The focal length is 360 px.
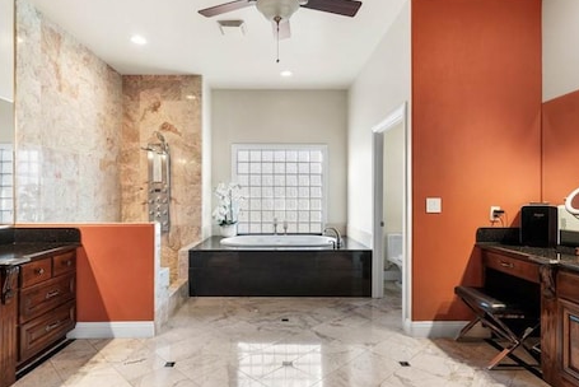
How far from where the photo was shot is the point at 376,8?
127 inches

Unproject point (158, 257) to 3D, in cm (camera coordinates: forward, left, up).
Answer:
(321, 119, -58)

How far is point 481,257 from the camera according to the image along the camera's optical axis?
3.09 m

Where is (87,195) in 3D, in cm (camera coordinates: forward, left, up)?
(407, 234, -2)

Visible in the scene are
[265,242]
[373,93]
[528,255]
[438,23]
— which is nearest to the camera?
[528,255]

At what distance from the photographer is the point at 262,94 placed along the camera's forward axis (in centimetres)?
576

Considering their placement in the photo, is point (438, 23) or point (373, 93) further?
point (373, 93)

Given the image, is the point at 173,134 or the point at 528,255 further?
the point at 173,134

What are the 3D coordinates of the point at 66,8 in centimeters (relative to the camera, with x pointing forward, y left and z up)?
(314, 200, 166)

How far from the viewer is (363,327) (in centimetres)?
333

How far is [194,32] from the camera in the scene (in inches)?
143

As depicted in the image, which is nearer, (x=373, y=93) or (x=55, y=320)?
(x=55, y=320)

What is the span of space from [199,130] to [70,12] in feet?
6.78

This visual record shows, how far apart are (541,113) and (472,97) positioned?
23.7 inches

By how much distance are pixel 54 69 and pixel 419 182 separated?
3602 mm

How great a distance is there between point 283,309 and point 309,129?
306 centimetres

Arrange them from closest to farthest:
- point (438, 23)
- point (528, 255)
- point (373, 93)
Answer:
point (528, 255) < point (438, 23) < point (373, 93)

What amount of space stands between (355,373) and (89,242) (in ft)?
7.90

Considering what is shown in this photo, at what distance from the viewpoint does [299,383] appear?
231 centimetres

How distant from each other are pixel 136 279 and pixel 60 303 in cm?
58

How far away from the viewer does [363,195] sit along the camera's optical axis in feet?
15.8

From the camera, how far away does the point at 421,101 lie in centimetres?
307

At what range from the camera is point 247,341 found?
117 inches
